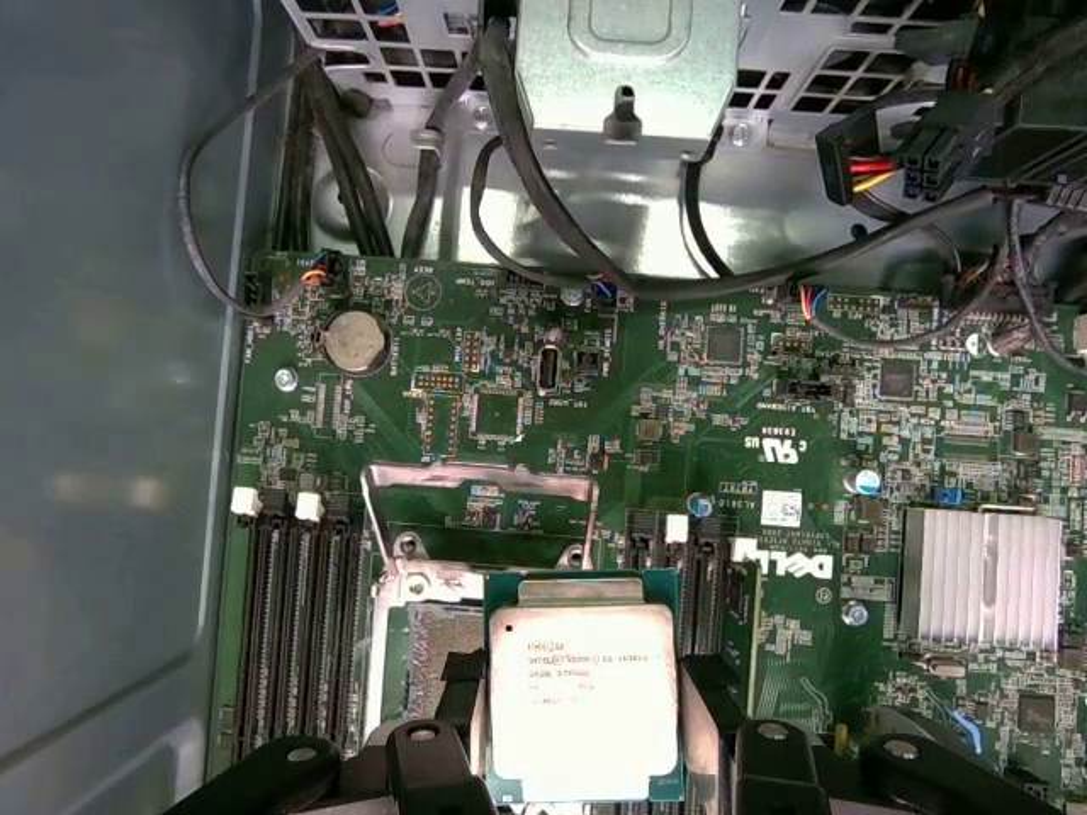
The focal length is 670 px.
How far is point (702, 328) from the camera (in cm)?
22.5
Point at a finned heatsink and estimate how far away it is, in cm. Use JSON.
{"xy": [982, 569], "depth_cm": 21.2}
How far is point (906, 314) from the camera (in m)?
0.22
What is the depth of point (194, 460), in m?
0.21
